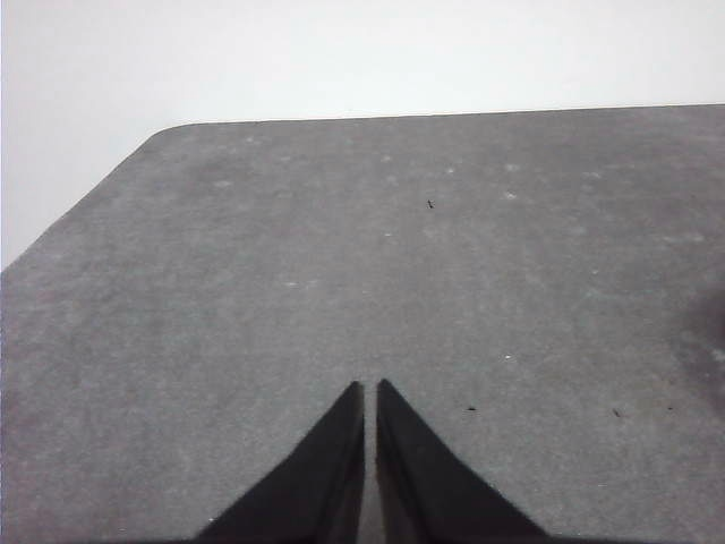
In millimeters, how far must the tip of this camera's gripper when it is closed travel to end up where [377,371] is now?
175

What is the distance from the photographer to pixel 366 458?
247 millimetres

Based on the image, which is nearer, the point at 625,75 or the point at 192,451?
the point at 192,451

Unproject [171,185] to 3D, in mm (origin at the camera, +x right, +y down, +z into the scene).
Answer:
(-206, -90, 533)

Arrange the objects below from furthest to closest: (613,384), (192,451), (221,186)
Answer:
1. (221,186)
2. (613,384)
3. (192,451)

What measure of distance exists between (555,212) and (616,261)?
83mm

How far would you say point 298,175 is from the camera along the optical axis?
543 millimetres

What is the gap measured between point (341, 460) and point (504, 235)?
0.359m

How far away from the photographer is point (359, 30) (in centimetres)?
63.4

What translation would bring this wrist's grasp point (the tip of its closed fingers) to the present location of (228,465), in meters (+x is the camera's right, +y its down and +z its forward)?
(-0.069, 0.063, 0.124)

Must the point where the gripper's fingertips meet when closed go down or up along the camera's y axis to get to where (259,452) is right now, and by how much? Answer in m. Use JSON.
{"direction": "down", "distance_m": 0.058}

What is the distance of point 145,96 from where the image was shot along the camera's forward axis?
0.669m

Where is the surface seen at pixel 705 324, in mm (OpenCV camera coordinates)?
(206, 32, 319)

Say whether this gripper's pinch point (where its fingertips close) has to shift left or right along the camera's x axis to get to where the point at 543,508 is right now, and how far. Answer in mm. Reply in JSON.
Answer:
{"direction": "right", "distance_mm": 73}

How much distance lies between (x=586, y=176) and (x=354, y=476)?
1.580ft

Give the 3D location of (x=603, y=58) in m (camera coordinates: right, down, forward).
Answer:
(0.294, -0.272, 0.655)

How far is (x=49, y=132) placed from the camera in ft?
2.254

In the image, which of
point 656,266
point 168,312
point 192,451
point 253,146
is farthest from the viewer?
point 253,146

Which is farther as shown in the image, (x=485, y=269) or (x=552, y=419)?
(x=485, y=269)

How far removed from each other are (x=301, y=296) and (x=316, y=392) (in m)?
0.093

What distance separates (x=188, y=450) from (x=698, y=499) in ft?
0.771

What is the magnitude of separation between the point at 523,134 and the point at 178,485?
53.7cm

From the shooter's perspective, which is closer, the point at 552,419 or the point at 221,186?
the point at 552,419

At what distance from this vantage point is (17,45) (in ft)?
2.072

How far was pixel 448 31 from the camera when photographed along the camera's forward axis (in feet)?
2.086

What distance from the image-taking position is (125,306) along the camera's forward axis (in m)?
0.357

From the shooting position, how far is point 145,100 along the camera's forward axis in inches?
26.38
